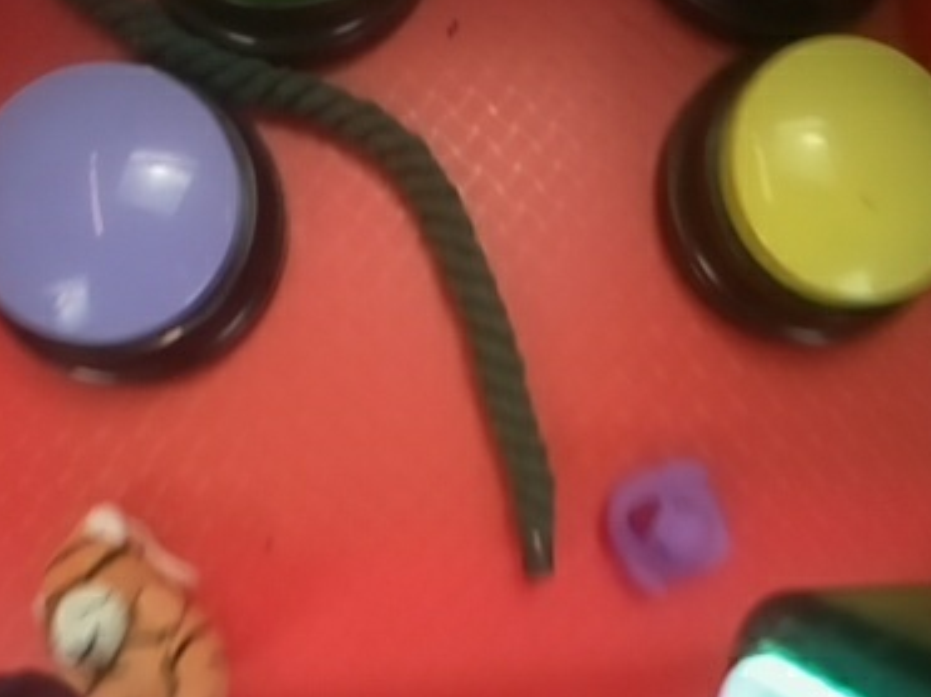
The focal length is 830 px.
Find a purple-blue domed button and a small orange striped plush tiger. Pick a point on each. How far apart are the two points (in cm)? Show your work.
Purple-blue domed button: at (106, 179), depth ≈ 20.7 cm
Small orange striped plush tiger: at (134, 643), depth ≈ 21.1 cm
Gap in the image plane ≈ 11.9 cm
Depth gap = 21.1 - 20.7 = 0.4 cm
Total distance = sqrt(gap in the image plane^2 + depth gap^2) = sqrt(11.9^2 + 0.4^2) = 11.9 cm
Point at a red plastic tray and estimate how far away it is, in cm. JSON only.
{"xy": [319, 467], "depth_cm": 24.3}
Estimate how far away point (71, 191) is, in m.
0.206
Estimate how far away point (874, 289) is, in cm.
21.4
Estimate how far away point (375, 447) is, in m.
0.244
